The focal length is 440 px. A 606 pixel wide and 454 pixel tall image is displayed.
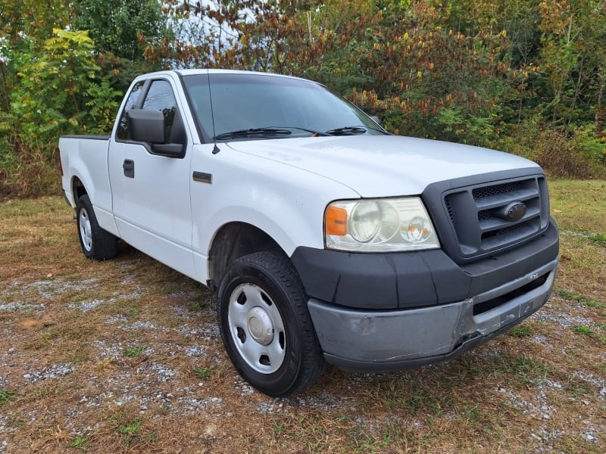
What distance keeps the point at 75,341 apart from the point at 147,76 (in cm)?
213

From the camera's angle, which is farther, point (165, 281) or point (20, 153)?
point (20, 153)

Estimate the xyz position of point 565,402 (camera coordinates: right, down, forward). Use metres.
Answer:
(1.38, 0.92, 2.31)

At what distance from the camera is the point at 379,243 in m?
1.88

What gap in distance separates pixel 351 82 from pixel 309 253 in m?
8.44

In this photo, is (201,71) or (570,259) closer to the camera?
(201,71)

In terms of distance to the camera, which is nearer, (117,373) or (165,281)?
(117,373)

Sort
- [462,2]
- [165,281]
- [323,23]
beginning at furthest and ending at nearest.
[462,2] → [323,23] → [165,281]

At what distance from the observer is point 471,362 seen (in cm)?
268

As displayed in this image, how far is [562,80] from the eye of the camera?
13.7m

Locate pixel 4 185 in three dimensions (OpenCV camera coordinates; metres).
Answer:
(-5.48, -0.76, 8.12)

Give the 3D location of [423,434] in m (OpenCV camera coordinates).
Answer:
(0.57, 0.97, 2.07)

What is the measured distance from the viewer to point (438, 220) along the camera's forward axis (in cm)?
190

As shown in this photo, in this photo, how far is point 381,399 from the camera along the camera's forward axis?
7.66ft

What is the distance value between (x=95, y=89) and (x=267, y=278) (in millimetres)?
8578

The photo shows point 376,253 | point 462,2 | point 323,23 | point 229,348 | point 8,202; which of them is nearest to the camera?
point 376,253

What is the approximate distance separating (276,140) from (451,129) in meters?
9.04

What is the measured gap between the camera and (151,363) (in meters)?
2.67

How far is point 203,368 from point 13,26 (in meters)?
10.9

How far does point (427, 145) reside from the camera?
107 inches

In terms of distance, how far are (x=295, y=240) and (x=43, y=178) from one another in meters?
8.11

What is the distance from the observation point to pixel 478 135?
457 inches

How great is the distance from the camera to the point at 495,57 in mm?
10078
